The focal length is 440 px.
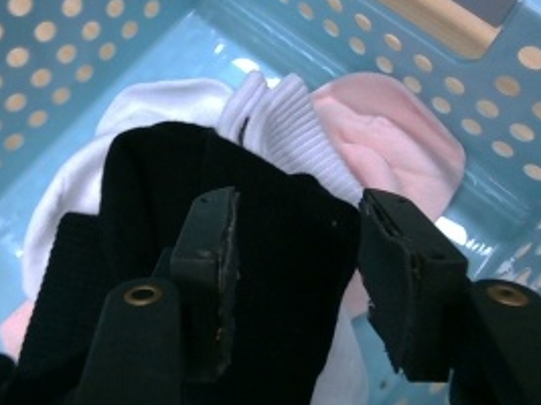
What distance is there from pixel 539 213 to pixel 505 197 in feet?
0.05

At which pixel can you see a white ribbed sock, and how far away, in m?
(288, 124), 0.168 m

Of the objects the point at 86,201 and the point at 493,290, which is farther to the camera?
the point at 86,201

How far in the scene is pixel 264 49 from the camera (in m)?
0.22

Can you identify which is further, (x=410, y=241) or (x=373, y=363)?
(x=373, y=363)

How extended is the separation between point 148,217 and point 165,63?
9.3 cm

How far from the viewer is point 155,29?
0.22 meters

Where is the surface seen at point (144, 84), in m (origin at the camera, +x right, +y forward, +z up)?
(-0.059, 0.206, 0.056)

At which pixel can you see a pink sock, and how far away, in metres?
(379,140), 0.188 metres

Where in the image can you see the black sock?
[278,227]

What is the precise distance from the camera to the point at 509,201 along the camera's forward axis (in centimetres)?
19.1

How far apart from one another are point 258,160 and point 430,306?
0.09 m

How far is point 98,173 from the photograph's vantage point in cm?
19.2

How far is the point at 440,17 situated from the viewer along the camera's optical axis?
0.15 metres

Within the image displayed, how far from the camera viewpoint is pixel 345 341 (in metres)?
0.16

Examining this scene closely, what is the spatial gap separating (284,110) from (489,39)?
7.2cm

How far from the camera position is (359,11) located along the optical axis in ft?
0.57

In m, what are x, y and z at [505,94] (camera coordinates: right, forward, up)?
(0.082, 0.155, 0.038)

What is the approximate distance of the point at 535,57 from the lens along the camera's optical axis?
0.446ft

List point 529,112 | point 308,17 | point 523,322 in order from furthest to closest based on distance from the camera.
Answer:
point 308,17
point 529,112
point 523,322
